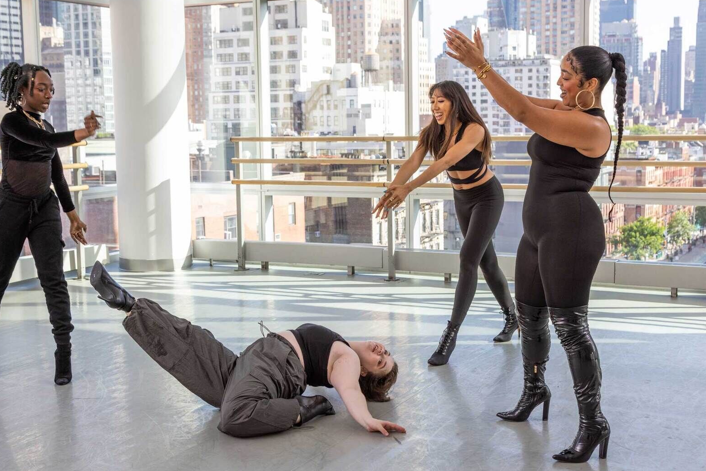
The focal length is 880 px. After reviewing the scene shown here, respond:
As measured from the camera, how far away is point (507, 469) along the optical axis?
3.10m

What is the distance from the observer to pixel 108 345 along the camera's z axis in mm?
4954

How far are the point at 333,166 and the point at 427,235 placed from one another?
1011 mm

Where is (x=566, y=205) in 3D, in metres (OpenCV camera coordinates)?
(0.73, -0.10, 3.01)

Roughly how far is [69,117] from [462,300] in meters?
4.53

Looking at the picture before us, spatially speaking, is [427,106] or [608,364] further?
[427,106]

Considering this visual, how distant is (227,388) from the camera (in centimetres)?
352

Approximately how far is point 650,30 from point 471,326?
290cm

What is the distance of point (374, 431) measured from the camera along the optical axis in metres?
3.38

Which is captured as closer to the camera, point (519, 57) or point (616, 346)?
point (616, 346)

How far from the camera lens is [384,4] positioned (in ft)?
24.2

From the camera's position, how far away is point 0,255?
420cm

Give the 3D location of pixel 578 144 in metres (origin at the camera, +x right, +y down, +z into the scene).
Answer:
(0.74, -0.30, 2.90)

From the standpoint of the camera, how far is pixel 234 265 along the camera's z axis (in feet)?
25.4

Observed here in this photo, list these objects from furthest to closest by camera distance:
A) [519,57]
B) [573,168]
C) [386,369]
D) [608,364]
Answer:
[519,57]
[608,364]
[386,369]
[573,168]

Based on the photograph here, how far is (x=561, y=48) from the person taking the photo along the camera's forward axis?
6.85m

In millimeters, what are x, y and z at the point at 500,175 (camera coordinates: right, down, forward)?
(1167, -479, 6998)

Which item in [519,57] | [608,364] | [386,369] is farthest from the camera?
[519,57]

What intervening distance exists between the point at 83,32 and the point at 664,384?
582 centimetres

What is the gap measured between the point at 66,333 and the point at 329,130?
3.93 metres

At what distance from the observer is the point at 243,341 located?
4.91 m

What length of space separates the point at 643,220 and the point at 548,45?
154 cm

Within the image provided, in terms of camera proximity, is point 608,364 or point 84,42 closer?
point 608,364
